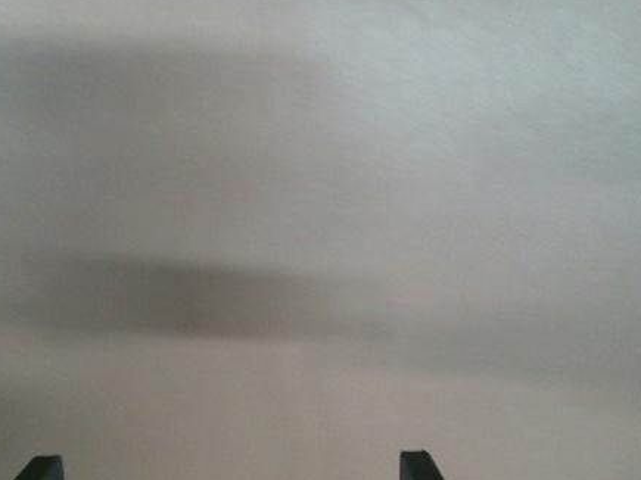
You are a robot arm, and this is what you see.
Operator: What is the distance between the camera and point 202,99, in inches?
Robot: 9.2 inches
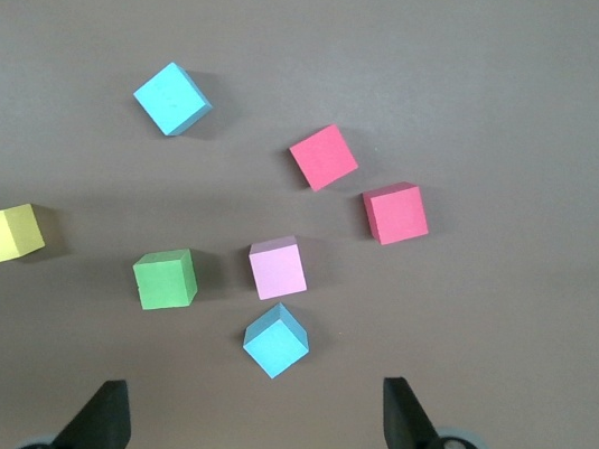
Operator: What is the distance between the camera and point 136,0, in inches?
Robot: 20.5 inches
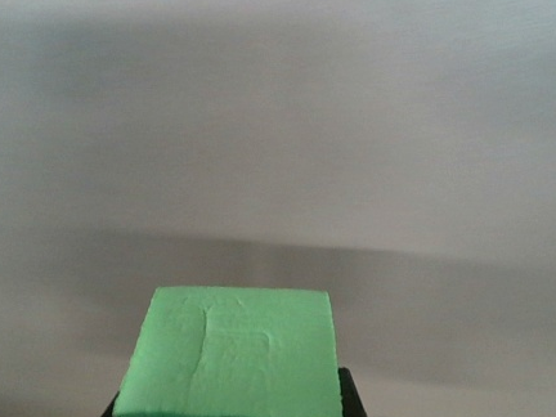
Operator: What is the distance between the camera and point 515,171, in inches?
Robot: 8.1 inches
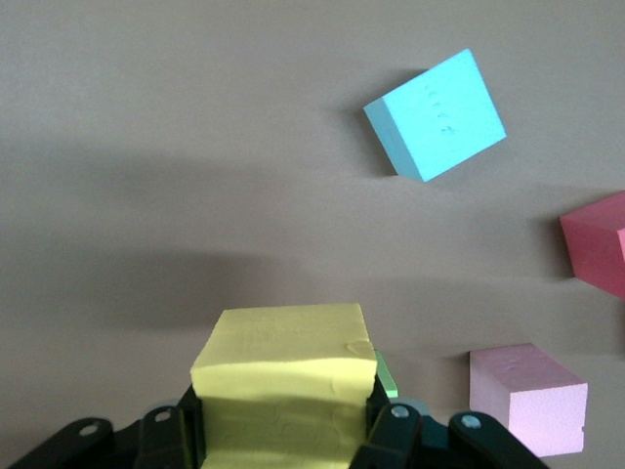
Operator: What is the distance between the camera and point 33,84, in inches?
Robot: 10.4 inches
